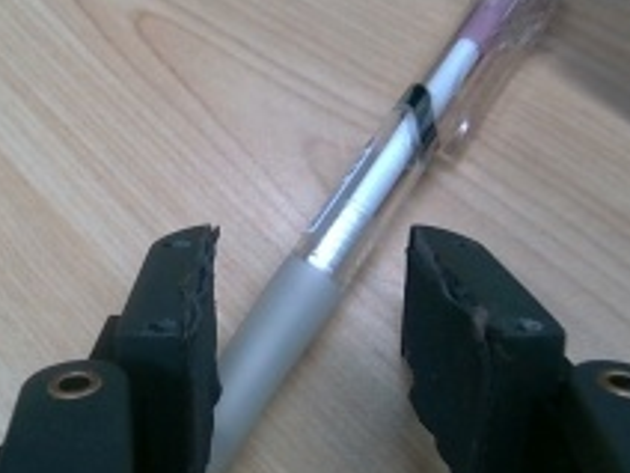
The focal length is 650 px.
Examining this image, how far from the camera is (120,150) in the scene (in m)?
0.138

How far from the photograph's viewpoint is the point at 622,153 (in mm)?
128

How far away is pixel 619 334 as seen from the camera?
112 mm

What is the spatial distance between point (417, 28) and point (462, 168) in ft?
0.125

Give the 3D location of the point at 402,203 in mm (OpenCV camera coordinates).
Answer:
(17, -6, 126)

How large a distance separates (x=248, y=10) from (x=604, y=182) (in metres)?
0.087

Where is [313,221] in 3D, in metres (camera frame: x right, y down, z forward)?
(-0.001, -0.003, 0.117)

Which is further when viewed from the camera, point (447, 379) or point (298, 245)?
point (298, 245)

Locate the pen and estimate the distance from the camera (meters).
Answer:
[375, 194], 0.117 meters

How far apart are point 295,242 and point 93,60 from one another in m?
0.070

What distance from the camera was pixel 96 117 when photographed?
14.2 cm

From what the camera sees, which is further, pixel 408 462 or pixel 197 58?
pixel 197 58

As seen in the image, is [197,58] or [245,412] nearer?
[245,412]

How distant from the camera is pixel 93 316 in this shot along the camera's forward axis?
120 mm

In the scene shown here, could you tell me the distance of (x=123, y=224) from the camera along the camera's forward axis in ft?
0.422

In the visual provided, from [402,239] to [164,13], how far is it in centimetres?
8.3

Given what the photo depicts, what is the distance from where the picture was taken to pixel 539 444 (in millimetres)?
74

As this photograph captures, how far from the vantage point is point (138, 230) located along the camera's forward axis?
0.419ft
